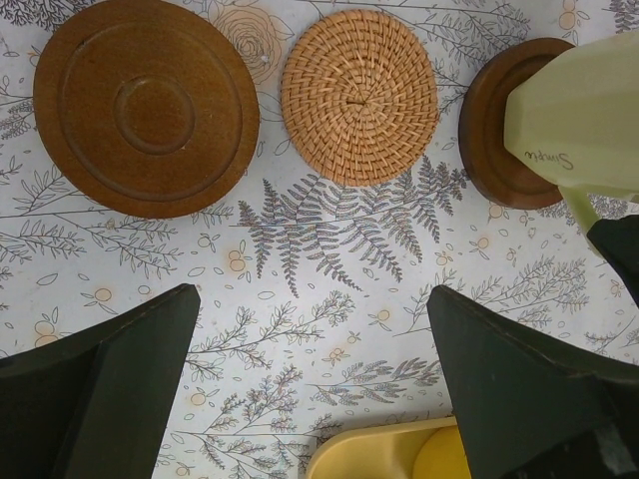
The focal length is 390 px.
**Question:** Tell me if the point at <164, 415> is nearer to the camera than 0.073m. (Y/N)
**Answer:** N.

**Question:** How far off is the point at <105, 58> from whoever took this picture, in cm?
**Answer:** Around 19.0cm.

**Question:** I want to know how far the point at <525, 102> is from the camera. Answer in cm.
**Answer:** Around 21.7cm.

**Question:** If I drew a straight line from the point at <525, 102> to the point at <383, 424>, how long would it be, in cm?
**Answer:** Around 23.7cm.

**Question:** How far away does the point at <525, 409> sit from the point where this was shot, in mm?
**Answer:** Around 83mm.

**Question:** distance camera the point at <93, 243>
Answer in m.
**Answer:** Around 0.216m.

